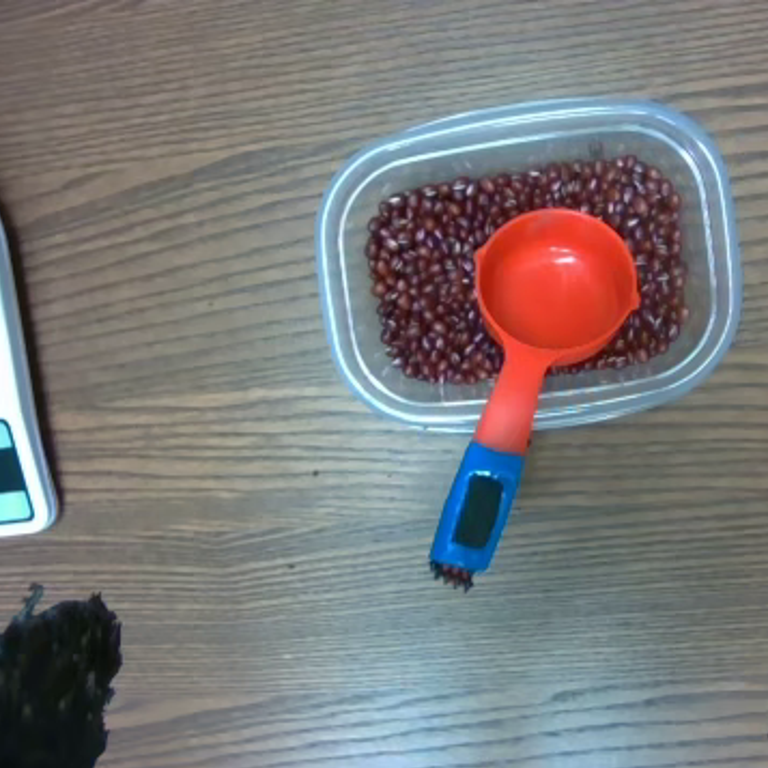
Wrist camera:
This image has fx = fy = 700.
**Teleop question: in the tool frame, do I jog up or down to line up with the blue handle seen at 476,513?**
Move the gripper down.

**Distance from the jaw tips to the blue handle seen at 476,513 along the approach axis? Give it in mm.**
Around 142 mm to go.

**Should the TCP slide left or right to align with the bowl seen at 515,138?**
Right!

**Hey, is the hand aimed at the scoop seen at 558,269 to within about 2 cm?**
no

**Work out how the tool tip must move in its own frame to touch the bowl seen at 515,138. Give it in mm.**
The gripper should go 19 mm right, 46 mm up and 210 mm forward.

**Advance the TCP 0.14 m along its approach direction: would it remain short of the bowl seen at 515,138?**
yes

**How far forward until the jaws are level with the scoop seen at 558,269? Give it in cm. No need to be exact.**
Estimated 21 cm.

